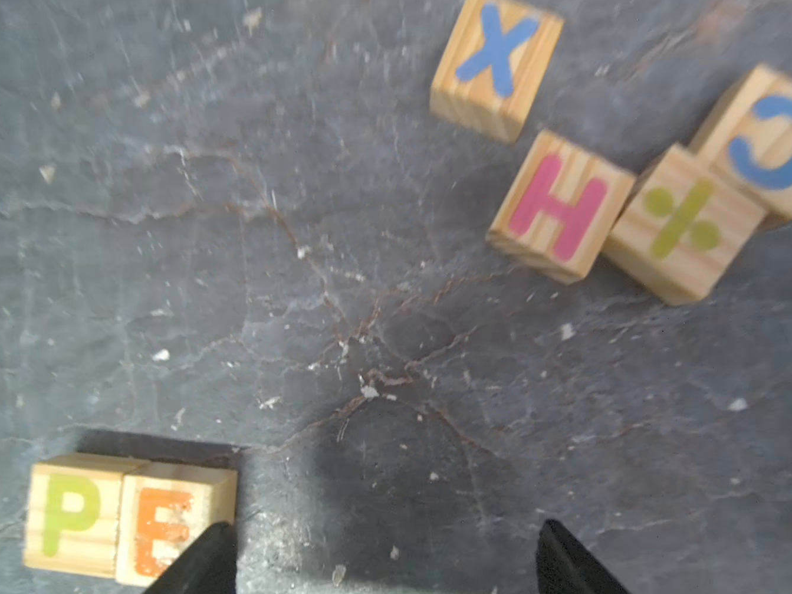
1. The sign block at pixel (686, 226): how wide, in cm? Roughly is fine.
roughly 3 centimeters
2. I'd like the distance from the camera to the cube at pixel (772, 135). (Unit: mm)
roughly 110 millimeters
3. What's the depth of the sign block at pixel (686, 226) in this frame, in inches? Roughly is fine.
roughly 4 inches
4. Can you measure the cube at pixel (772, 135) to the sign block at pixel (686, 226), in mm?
roughly 34 millimeters
